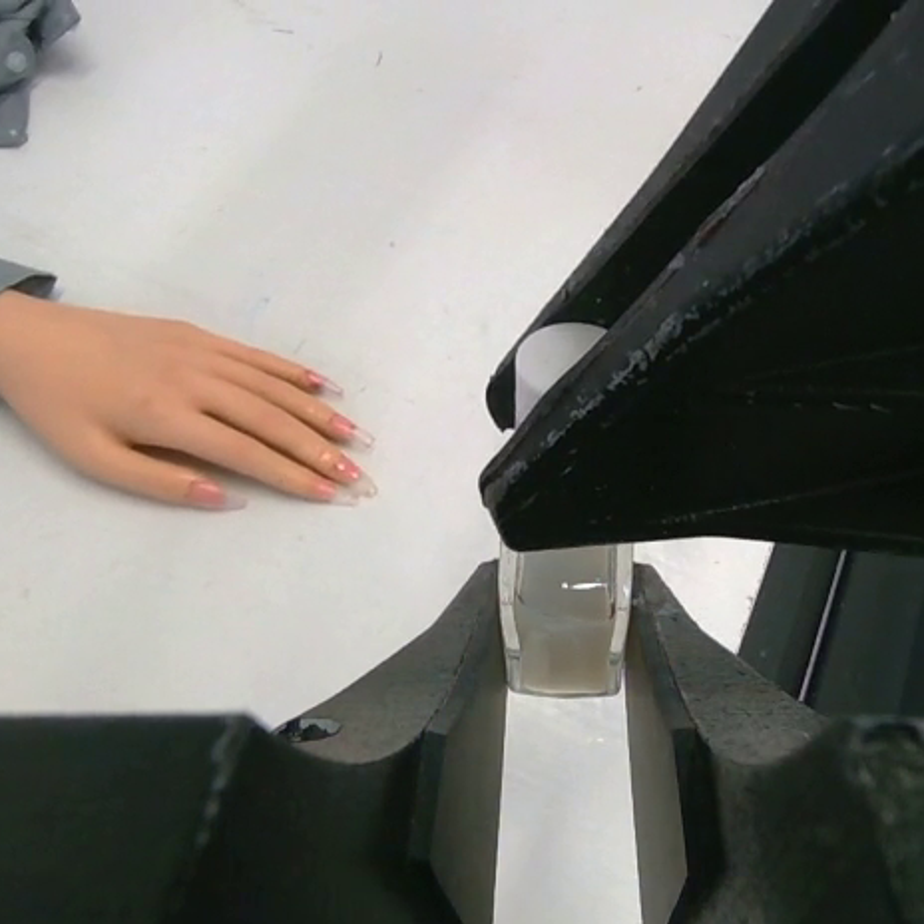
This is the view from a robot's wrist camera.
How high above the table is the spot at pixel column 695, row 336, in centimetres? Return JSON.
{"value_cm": 29.2}
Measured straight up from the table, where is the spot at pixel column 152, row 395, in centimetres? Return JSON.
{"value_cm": 3.5}
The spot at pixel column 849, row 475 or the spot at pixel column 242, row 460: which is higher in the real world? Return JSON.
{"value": "spot at pixel column 849, row 475"}
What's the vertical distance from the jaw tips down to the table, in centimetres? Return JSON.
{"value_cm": 21.2}
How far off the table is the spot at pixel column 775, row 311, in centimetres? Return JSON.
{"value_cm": 29.5}
